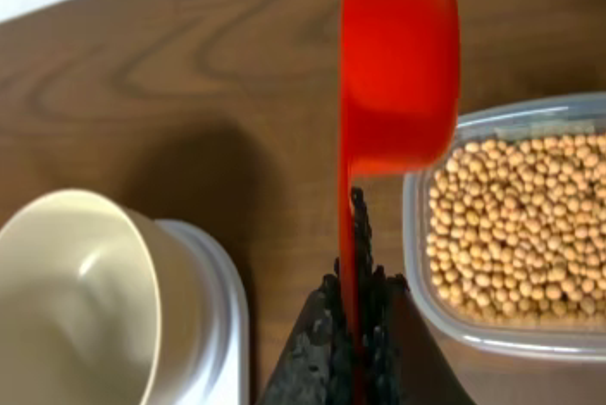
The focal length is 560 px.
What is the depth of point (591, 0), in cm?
35.4
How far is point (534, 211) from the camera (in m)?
0.278
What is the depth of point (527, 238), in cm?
27.5
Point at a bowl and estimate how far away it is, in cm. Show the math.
Position in the image: (579, 114)
Endpoints: (592, 93), (592, 361)
Span in pixels = 361 - 93 = 268 px
Physical span ≈ 12.2 cm
Distance = focal length · physical span / span in pixels = 560 · 12.2 / 268 = 25.5 cm
